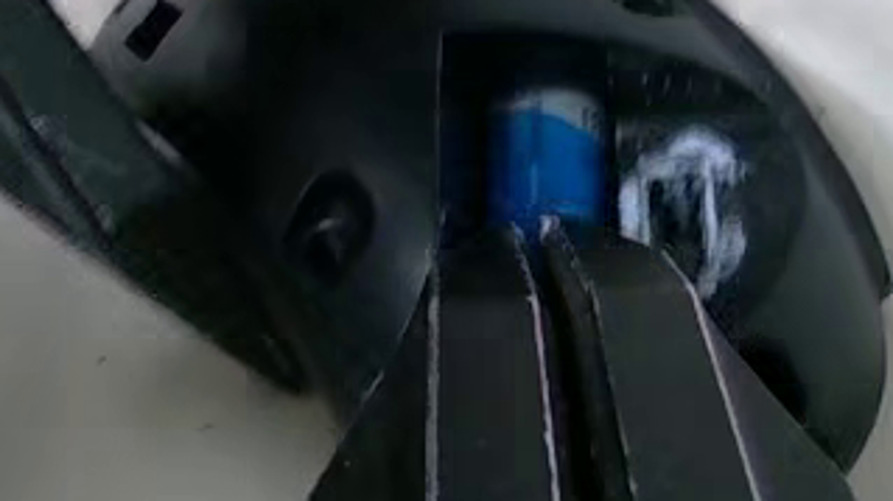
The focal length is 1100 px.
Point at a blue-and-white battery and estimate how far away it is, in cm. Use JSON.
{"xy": [547, 132], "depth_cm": 10.6}
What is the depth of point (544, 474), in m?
0.062
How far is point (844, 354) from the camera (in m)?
0.104
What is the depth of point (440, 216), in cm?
10.3
